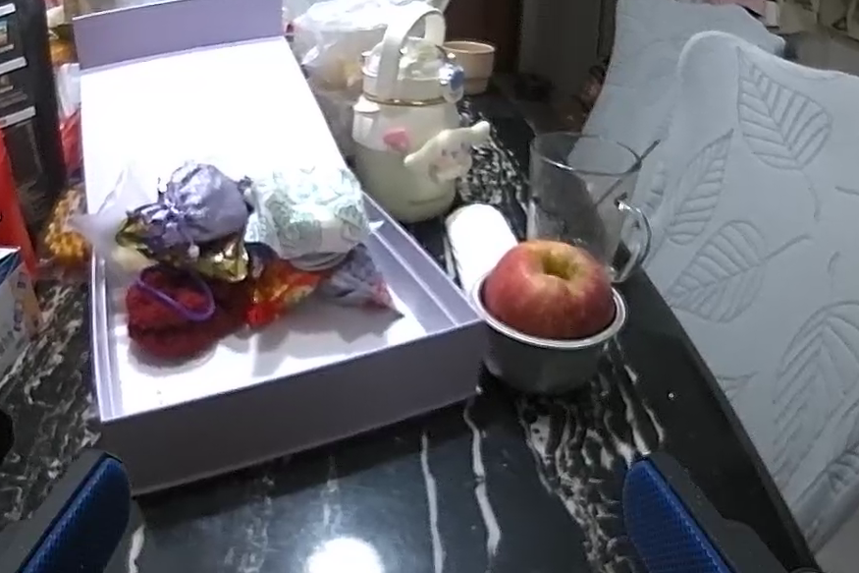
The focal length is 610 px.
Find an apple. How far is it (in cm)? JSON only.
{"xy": [545, 286], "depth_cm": 33.4}
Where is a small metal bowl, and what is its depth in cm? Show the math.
Pixel: (545, 367)
Opposite edges: (488, 339), (609, 342)
Span in pixels = √((609 − 488)² + (342 − 339)²) = 121 px
Actual span ≈ 7.2 cm
Distance from the camera = focal length × actual span ÷ span in pixels = 610 × 7.2 ÷ 121 = 36.3 cm
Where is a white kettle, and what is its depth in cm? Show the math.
Pixel: (414, 144)
Opposite edges: (353, 138), (462, 93)
Span in pixels = √((462 − 353)² + (138 − 93)²) = 118 px
Actual span ≈ 10.3 cm
Distance from the camera = focal length × actual span ÷ span in pixels = 610 × 10.3 ÷ 118 = 53.2 cm
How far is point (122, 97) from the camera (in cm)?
52.8
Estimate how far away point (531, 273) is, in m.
0.344
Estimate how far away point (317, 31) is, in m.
0.591
